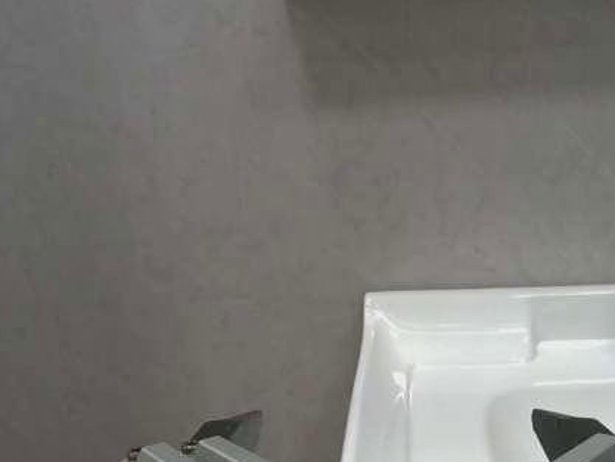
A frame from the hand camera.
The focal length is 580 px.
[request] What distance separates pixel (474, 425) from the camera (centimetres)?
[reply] 60.1 cm from the camera.
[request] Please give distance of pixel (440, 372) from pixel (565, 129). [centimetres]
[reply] It comes to 32.9 cm.
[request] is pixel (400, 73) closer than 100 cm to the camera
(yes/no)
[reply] Yes.
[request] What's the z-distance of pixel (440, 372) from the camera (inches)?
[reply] 27.0 in or so.
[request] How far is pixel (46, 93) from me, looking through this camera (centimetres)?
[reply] Pixel (46, 93) sits about 77.4 cm away.
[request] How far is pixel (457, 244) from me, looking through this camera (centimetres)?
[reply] That's 73.3 cm.
